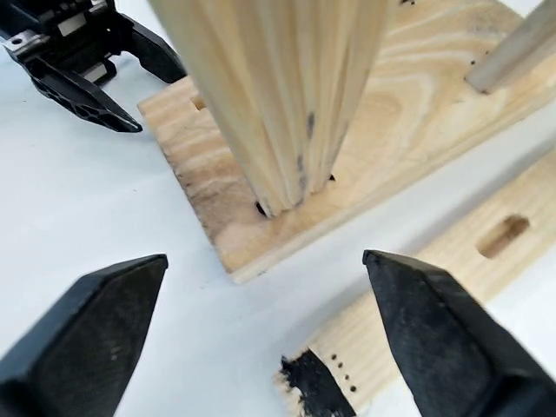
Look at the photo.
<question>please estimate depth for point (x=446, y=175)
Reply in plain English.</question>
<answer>158mm.</answer>
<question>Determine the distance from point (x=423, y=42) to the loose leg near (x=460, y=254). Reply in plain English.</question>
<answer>About 130mm, straight-line.</answer>
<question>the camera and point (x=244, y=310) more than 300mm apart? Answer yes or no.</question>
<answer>no</answer>
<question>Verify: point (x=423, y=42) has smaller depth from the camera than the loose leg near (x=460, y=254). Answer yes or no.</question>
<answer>no</answer>
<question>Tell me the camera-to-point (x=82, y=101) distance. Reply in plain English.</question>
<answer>Looks like 161mm.</answer>
